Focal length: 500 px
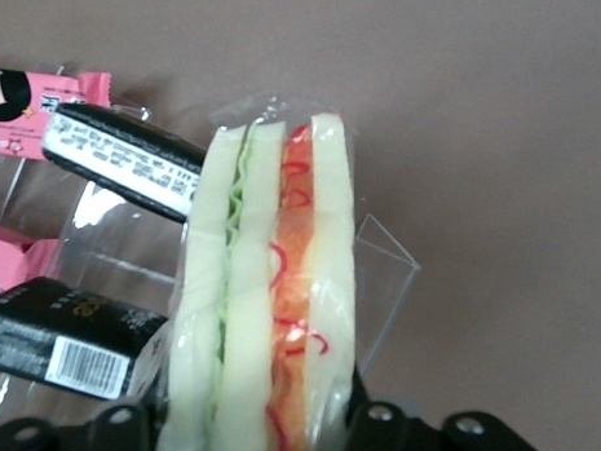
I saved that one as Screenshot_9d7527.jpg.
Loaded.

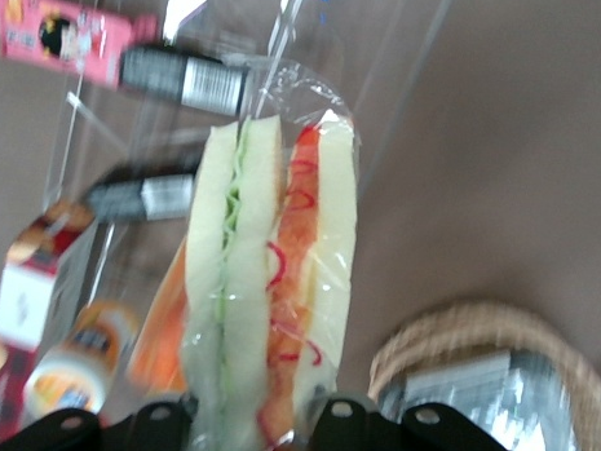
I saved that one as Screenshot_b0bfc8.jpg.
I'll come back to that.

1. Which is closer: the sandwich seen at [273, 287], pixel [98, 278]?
sandwich seen at [273, 287]
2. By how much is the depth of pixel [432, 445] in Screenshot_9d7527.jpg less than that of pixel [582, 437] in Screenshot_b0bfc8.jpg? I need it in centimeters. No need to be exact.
37
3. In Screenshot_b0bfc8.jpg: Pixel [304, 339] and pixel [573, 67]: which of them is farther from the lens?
pixel [573, 67]
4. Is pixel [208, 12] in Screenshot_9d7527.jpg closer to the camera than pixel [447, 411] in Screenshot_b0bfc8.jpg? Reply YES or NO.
NO
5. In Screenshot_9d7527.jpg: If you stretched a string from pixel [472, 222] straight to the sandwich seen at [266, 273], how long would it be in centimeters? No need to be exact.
24
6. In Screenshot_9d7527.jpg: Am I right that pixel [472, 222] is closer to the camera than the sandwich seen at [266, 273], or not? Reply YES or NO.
NO
